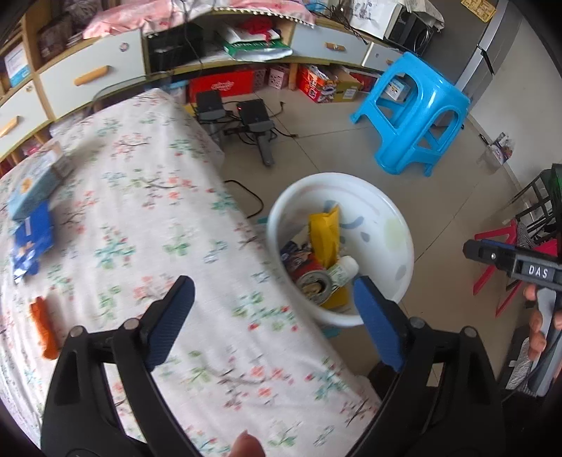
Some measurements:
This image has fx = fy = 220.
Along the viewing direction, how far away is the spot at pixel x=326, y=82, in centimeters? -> Around 81.5 centimeters.
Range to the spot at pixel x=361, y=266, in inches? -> Somewhere near 13.5 inches.
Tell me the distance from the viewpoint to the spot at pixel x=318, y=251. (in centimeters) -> Depth: 31.3 centimeters.
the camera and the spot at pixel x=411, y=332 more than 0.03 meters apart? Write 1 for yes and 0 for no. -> 1
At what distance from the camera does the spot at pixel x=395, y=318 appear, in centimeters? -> That's 6.9 centimeters.
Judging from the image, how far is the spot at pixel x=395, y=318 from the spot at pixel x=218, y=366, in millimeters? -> ~138 millimeters
